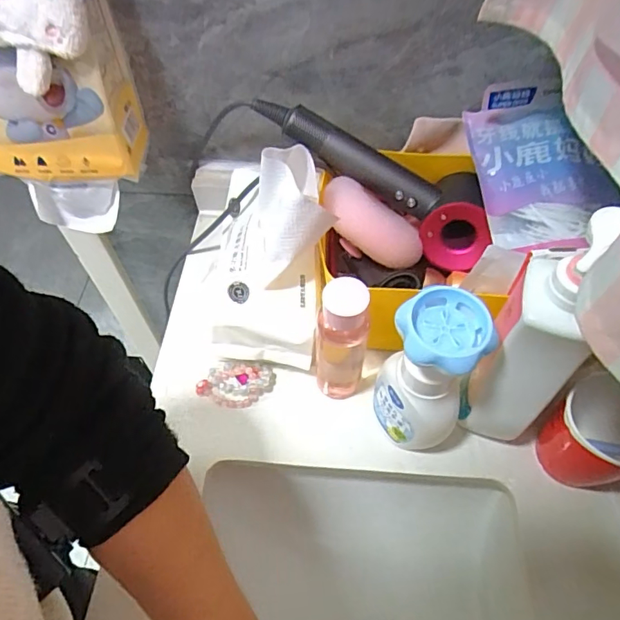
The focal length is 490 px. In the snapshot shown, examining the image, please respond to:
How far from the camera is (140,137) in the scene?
22.97 inches

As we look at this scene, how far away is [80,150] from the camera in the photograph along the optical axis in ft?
1.696

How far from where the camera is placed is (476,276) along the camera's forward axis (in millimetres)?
444

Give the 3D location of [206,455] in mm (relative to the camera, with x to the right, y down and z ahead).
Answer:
(-102, 142, 484)

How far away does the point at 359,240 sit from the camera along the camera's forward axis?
48.6cm

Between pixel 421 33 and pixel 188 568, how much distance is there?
492 millimetres

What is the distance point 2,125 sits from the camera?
1.658 ft

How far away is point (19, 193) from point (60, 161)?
0.082 meters

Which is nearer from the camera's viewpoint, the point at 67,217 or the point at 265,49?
the point at 265,49

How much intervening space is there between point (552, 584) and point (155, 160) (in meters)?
0.636

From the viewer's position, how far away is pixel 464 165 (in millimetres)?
557

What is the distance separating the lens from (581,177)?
46.9 centimetres

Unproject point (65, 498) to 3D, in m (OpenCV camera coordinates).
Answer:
(-0.142, 0.109, 0.287)

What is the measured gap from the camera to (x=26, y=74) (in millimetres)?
463

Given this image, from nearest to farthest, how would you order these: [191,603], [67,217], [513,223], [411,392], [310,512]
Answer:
[191,603]
[411,392]
[513,223]
[310,512]
[67,217]

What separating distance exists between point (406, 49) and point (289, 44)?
0.116 meters

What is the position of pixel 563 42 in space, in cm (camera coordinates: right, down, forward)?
(18.3, -19.3, 35.8)

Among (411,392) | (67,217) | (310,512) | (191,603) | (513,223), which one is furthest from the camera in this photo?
(67,217)

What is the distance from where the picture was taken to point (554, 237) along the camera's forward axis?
455mm

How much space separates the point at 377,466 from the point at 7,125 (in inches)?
19.97

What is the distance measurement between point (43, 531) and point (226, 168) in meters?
0.466

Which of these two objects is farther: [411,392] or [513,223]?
[513,223]

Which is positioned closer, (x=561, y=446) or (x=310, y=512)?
(x=561, y=446)
